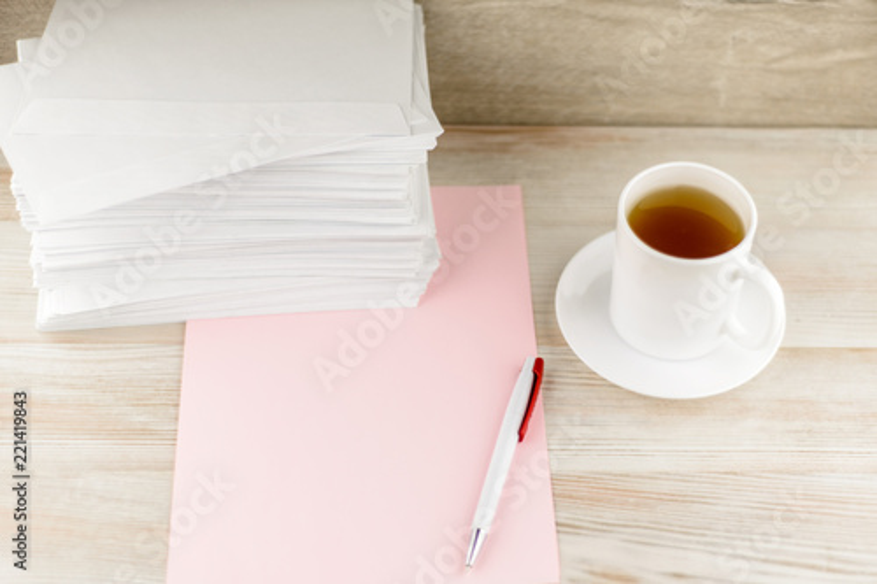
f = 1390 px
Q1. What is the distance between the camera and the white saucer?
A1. About 812 mm

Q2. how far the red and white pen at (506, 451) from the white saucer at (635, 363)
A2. About 96 mm

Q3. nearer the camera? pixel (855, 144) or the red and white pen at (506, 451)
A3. The red and white pen at (506, 451)

